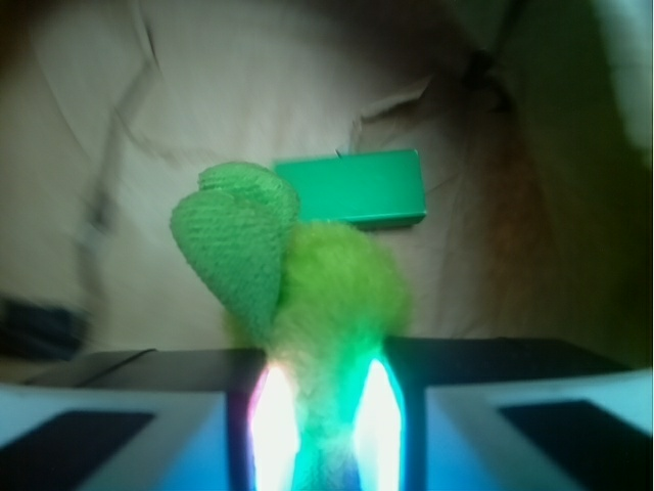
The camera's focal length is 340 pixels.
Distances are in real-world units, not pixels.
Euclidean point [431, 126]–point [367, 116]: 33mm.
point [396, 166] / point [431, 51] distance: 72mm.
camera-to-point [367, 116] distance: 167mm.
d(point [196, 106], point [394, 169]): 102mm.
point [431, 126] camera range: 168mm.
